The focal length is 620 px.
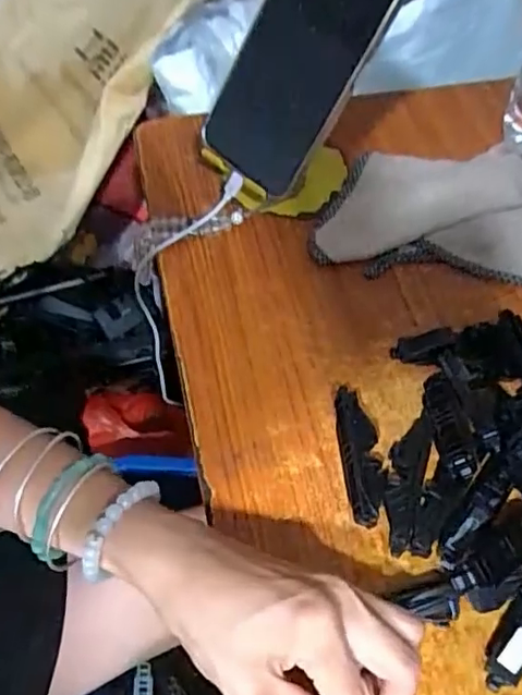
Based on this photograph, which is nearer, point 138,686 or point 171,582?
point 171,582

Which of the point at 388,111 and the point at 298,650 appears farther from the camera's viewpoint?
the point at 388,111

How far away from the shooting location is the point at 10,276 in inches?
27.22

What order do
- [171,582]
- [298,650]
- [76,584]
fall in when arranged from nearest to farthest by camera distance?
[298,650] → [171,582] → [76,584]

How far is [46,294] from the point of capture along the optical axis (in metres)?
0.803

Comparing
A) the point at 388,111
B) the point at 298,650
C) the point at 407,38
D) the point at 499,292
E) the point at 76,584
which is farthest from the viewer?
the point at 407,38

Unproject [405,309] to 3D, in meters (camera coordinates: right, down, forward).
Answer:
(0.098, -0.025, 0.413)

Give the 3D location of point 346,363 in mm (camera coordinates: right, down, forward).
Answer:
(54, 10, 386)

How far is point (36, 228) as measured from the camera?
751mm

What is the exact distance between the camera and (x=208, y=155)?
425mm

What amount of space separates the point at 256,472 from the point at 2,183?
628 mm

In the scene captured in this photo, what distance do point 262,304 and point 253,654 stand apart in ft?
0.745

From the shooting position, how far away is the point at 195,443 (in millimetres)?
356

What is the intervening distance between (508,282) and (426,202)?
0.265 feet

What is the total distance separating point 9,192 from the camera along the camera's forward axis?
2.622ft

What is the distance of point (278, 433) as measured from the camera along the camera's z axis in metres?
0.358

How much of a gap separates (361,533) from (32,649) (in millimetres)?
288

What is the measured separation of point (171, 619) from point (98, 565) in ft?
0.168

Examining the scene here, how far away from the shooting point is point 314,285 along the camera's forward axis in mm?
421

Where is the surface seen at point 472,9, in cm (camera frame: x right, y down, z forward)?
(24.4, -38.8, 71.6)

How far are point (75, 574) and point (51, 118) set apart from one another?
63.5 cm

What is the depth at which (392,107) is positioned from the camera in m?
0.535

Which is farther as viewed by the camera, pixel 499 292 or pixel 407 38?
pixel 407 38
